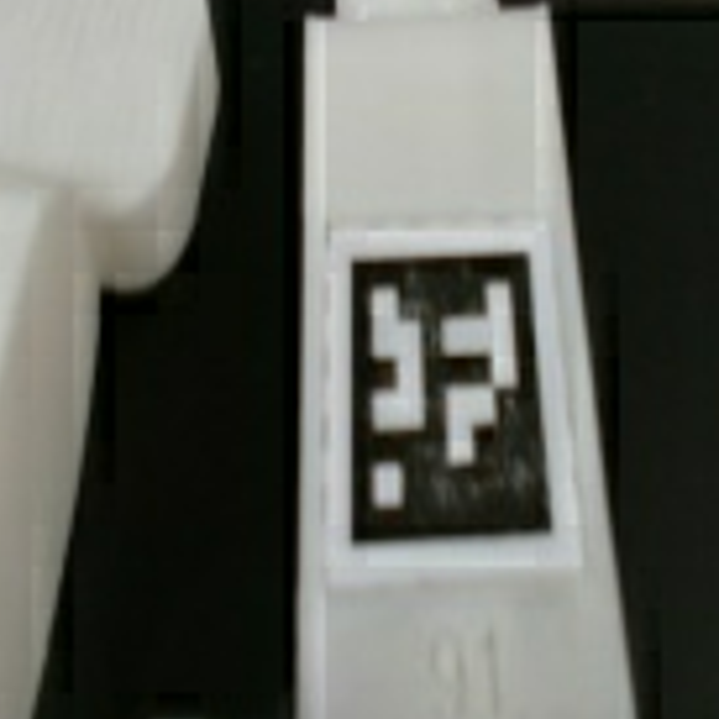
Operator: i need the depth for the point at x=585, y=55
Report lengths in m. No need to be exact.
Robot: Around 0.17 metres
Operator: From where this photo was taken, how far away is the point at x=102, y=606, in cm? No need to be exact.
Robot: Around 13 centimetres
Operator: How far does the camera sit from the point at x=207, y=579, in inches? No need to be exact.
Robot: Around 5 inches
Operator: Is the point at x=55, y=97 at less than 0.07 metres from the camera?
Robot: Nope
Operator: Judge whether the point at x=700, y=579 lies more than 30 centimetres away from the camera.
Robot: Nope
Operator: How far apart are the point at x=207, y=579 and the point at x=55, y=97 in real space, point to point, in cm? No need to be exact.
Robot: Around 5 centimetres
